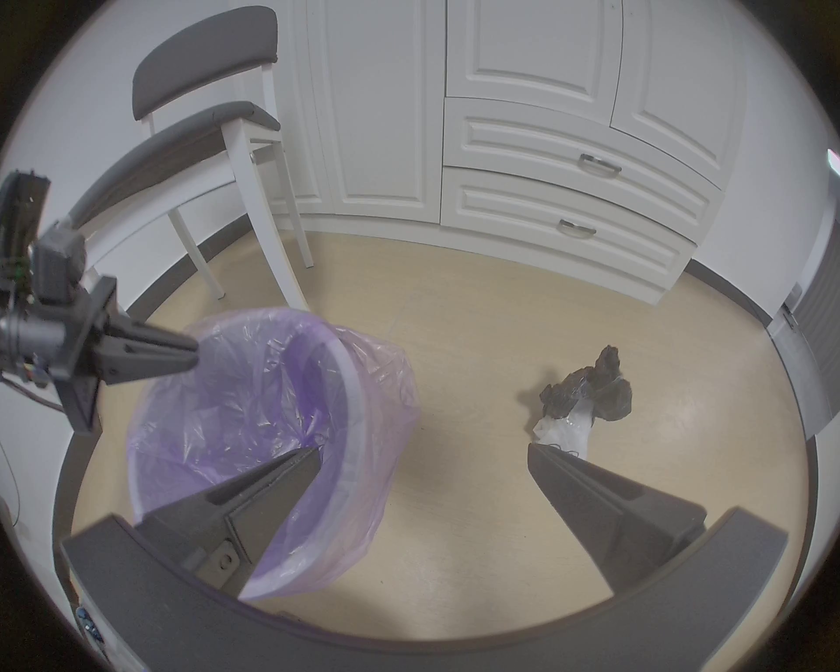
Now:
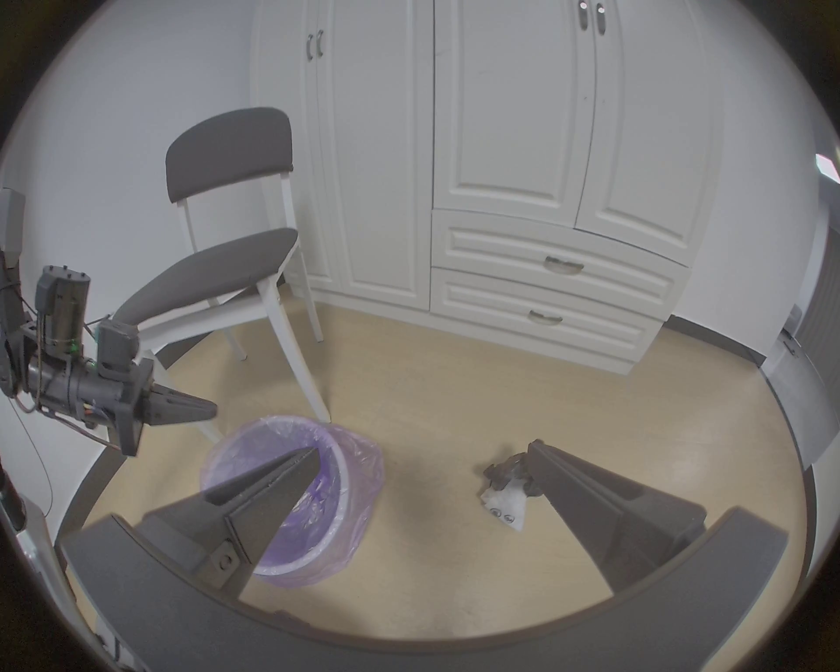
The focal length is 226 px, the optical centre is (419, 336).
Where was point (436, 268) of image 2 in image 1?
[449, 168]
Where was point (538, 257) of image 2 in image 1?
[572, 155]
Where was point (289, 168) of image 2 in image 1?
[272, 59]
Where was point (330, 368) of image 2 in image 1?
[323, 292]
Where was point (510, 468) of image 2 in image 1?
[575, 387]
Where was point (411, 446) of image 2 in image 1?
[434, 373]
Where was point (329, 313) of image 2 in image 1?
[319, 239]
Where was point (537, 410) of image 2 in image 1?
[574, 331]
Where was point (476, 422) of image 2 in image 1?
[509, 343]
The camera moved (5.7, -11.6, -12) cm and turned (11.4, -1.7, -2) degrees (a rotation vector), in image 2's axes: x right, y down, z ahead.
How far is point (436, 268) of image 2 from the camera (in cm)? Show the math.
Match in image 1: (449, 168)
Lens distortion: too large to triangulate
Depth ~ 72.5 cm
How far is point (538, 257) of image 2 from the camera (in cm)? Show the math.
Match in image 1: (572, 155)
Lens distortion: too large to triangulate
Depth ~ 57.2 cm
